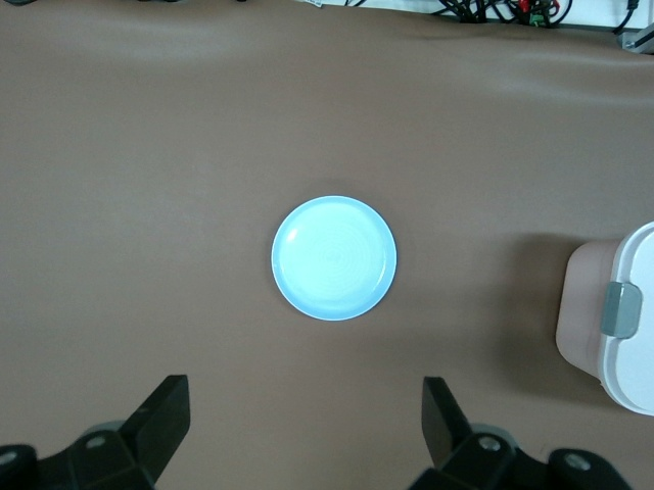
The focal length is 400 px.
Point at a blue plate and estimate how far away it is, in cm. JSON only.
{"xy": [334, 255], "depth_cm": 60.3}
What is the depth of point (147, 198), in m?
0.600
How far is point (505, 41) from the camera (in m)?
0.625
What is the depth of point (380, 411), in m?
0.612
